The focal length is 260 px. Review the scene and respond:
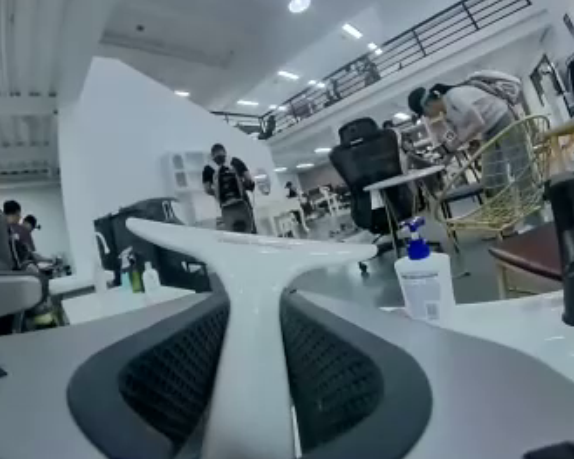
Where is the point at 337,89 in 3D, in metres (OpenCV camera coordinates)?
(1.380, -3.493, 6.040)

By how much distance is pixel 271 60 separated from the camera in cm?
652.2

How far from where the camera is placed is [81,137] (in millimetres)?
2264

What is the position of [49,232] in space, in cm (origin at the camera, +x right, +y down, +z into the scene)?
(-424.3, 32.2, 377.0)

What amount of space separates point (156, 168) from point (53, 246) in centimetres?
276.9

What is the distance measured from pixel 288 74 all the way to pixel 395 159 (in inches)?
289.75

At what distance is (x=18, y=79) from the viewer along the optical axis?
1.571 m

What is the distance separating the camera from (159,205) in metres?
2.376

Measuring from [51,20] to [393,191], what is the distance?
117.68 inches

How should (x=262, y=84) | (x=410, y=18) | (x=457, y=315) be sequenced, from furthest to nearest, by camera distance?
(x=262, y=84) → (x=410, y=18) → (x=457, y=315)

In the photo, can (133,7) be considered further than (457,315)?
Yes

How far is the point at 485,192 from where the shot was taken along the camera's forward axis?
1.664 m

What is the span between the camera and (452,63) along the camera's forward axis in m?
4.013

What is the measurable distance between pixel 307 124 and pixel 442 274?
6498mm

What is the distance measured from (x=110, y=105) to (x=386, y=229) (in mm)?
3479

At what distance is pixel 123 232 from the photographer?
227.8cm

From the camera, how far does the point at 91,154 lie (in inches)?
95.67

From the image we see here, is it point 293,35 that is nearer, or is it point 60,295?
point 60,295

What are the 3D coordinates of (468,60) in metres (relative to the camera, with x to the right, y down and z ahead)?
(3.594, -2.949, 3.837)

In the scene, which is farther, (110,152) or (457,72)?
(457,72)

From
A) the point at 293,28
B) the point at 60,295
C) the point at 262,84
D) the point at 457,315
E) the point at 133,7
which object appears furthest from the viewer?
the point at 262,84

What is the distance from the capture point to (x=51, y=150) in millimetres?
3143

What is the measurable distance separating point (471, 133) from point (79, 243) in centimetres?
346.8
